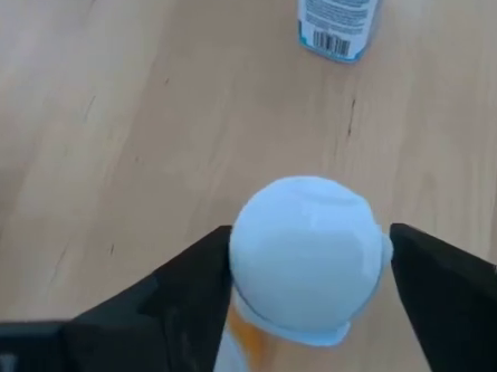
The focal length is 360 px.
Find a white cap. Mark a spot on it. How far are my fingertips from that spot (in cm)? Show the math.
Where the fingertips would meet: pixel (318, 246), depth ~ 10.9 cm
White cap: pixel (309, 245), depth ~ 8.8 cm
Forward = object depth - fingertip depth = 8.8 - 10.9 = -2.1 cm
Right of the fingertips ~ -0.4 cm
Down from the fingertips ~ -0.4 cm
Distance = sqrt(forward**2 + right**2 + down**2) = sqrt((-2.1)**2 + (-0.4)**2 + (-0.4)**2) = 2.2 cm
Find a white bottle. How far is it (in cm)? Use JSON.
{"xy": [340, 7], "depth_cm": 15.8}
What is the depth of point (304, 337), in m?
0.093
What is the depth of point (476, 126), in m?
0.181
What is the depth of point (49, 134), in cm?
19.5
